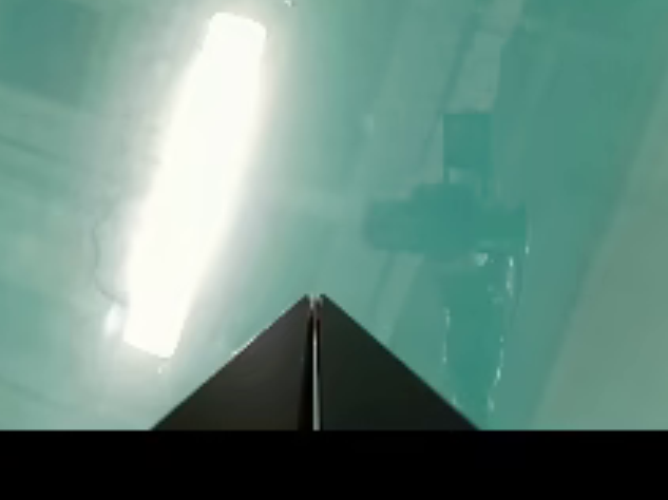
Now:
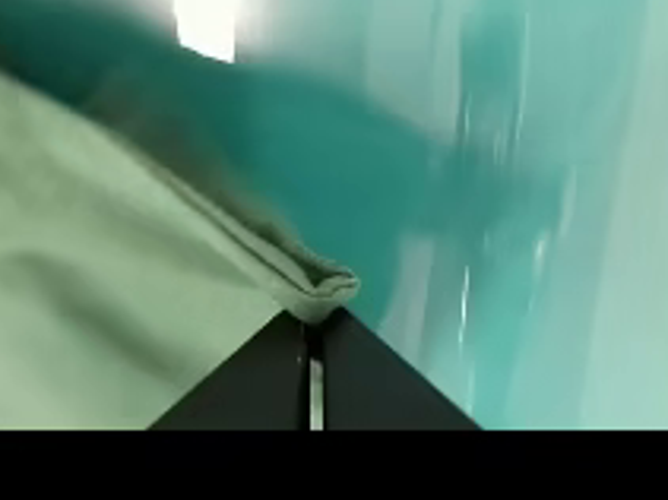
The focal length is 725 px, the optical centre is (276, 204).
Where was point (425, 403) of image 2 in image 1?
on the gripper
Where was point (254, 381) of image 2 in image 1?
on the gripper
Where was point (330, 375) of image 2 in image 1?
on the gripper
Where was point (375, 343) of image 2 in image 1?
on the gripper
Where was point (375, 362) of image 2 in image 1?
on the gripper
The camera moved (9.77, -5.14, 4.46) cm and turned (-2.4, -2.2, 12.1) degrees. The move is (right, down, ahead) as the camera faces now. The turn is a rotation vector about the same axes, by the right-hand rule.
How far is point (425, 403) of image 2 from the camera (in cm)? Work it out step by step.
Same point in image 1: it moves with the camera, so can't triangulate
Depth by eye ≈ 11.2 cm
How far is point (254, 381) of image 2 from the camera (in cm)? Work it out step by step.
Same point in image 1: it moves with the camera, so can't triangulate
Depth by eye ≈ 12.1 cm
